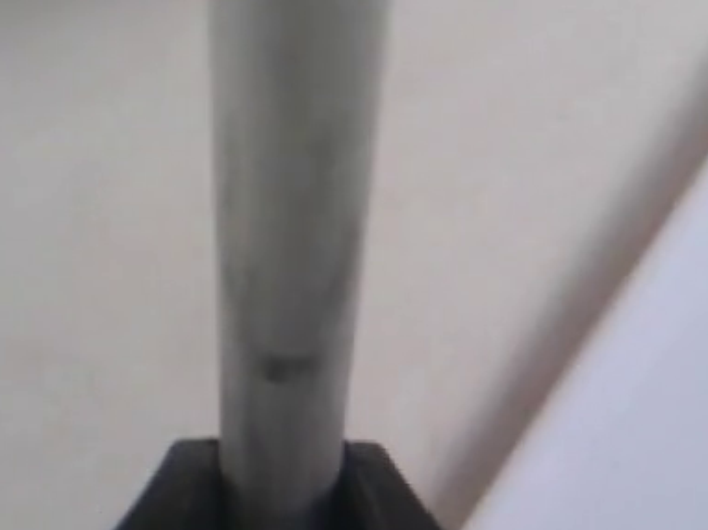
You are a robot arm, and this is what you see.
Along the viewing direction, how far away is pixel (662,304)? 23.2 centimeters
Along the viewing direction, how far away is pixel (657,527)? 23.7 centimeters
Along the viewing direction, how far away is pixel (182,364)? 22.6 centimeters
